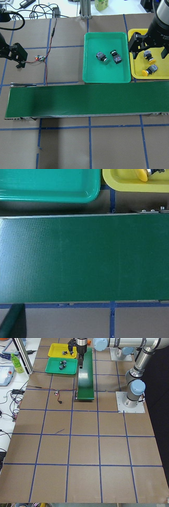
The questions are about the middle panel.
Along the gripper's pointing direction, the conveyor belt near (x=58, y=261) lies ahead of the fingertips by 0.248 m.
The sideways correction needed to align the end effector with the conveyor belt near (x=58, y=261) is 0.049 m to the left.
